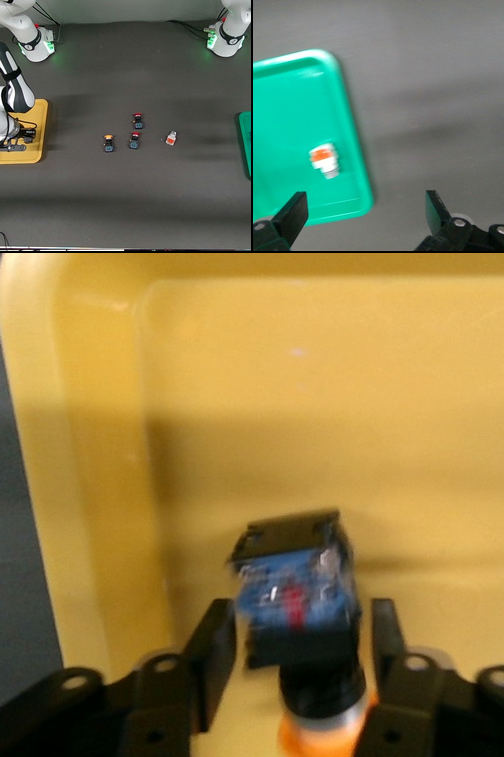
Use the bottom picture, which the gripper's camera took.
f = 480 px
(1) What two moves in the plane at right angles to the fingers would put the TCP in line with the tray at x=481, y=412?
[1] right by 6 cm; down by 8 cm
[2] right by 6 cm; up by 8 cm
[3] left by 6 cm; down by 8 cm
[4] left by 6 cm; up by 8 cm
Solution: [2] right by 6 cm; up by 8 cm
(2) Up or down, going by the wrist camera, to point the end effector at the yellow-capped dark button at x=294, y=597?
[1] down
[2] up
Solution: [2] up
